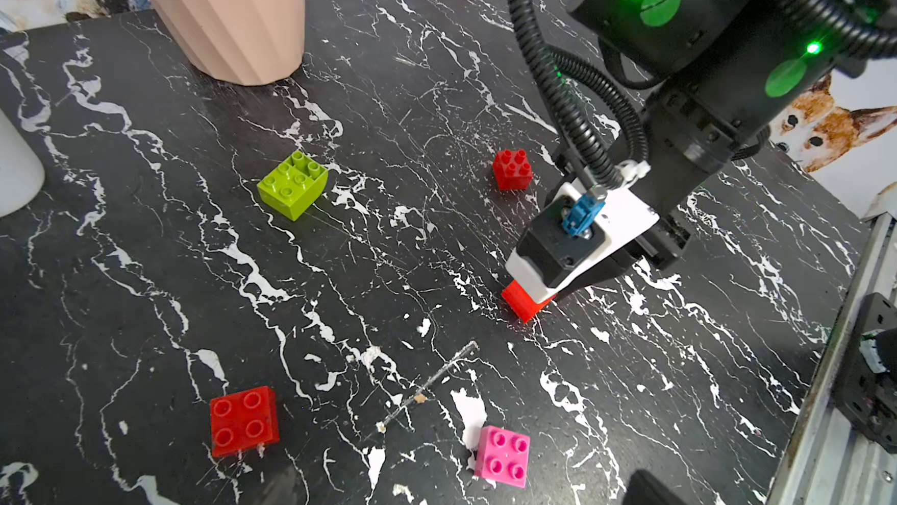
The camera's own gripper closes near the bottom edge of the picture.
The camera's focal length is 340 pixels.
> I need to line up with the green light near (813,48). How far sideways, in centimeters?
15cm to the right
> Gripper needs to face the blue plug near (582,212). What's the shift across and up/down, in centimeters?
7cm to the right, 4cm up
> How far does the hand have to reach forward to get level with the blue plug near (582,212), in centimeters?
13cm
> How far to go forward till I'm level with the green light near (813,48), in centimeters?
11cm
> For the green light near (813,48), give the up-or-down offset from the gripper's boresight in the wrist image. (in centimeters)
11cm up
